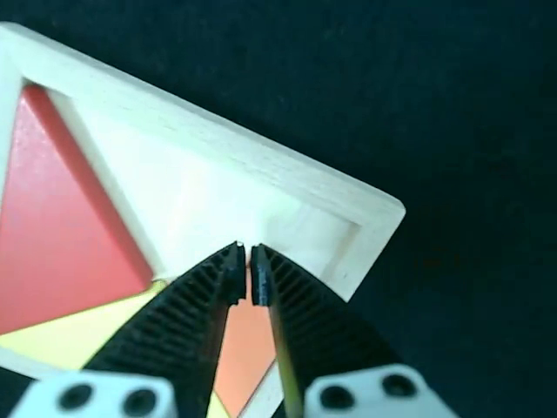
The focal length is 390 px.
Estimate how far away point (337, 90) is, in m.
0.113
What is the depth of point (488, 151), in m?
0.119
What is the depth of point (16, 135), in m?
0.121
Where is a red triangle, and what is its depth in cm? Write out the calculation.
Pixel: (61, 210)
Edge pixels: (18, 105), (78, 310)
Apparent size = sqrt((78 - 18)^2 + (310 - 105)^2) = 214 px
True size ≈ 7.5 cm
Distance = focal length * true size / apparent size = 390 * 7.5 / 214 = 13.7 cm
